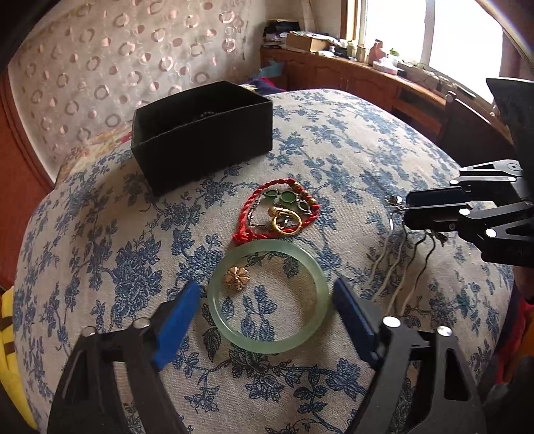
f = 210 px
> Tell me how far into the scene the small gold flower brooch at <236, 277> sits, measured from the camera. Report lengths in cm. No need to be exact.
12 cm.
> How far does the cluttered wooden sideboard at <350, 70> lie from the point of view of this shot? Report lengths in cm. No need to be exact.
101 cm.
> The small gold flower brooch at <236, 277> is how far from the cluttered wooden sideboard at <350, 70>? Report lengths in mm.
1535 mm.
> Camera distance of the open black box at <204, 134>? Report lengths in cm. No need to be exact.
15 cm.
